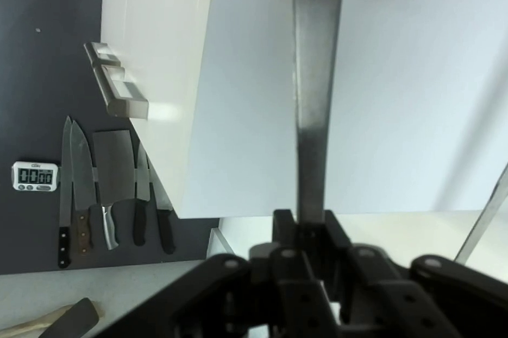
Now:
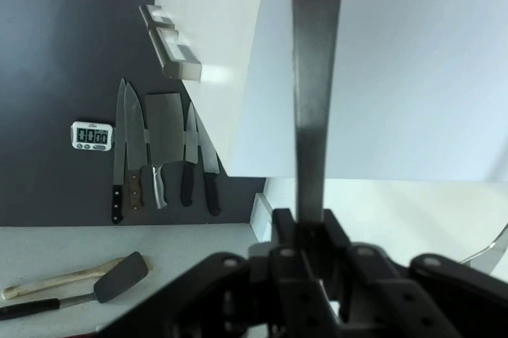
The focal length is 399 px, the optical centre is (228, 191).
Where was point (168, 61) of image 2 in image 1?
[113, 99]
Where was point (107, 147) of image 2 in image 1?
[52, 187]
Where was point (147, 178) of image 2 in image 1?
[96, 218]
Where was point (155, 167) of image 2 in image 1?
[105, 207]
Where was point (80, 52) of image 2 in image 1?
[22, 90]
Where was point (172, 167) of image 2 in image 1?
[123, 205]
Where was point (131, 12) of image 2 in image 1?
[76, 49]
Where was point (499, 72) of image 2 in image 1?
[439, 107]
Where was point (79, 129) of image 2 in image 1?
[21, 170]
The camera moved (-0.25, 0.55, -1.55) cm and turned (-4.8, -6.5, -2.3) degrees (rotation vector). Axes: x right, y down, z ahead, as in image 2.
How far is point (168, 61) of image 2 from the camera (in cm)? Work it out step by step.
In image 1: (113, 99)
Lens distortion: small
Without the rotation = (113, 99) rotated by (4.8, 6.5, 2.3) degrees = (163, 62)
Parallax in x = 163 - 168 = -5 px, too small to triangulate
Estimated depth ≈ 39.0 cm
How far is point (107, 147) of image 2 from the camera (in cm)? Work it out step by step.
In image 1: (52, 187)
Lens distortion: small
Without the rotation = (52, 187) rotated by (4.8, 6.5, 2.3) degrees = (104, 148)
Parallax in x = 104 - 107 = -3 px, too small to triangulate
Estimated depth ≈ 91.8 cm
